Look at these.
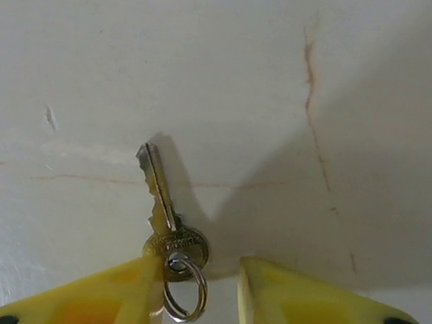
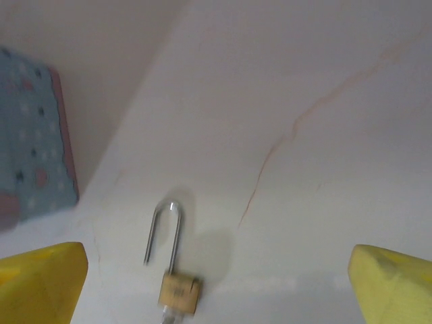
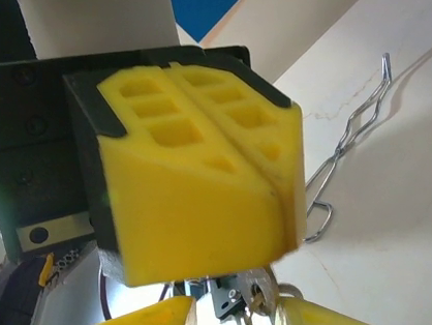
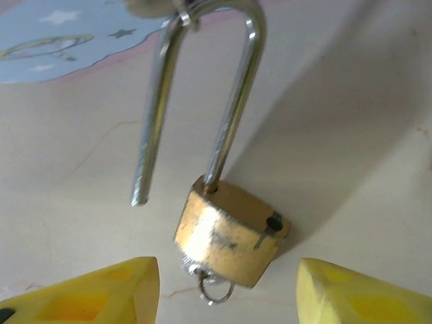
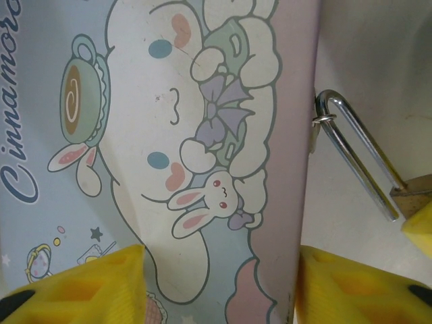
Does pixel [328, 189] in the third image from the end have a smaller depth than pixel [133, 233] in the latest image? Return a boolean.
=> false
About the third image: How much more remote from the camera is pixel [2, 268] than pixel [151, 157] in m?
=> 1.177
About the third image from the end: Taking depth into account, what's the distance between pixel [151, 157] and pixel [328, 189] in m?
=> 0.385
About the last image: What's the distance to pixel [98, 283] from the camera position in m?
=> 0.069
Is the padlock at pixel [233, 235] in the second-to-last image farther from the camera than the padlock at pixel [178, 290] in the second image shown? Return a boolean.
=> false
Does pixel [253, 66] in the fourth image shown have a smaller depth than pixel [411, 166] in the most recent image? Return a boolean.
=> true
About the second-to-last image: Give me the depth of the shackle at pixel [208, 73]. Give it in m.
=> 0.105
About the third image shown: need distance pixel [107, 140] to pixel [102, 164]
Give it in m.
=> 0.005
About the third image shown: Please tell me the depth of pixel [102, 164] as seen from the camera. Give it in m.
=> 0.084
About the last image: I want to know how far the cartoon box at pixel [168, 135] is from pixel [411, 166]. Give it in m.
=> 0.113
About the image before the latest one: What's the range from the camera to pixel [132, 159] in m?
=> 0.124
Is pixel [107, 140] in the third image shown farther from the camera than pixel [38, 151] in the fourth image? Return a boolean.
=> false
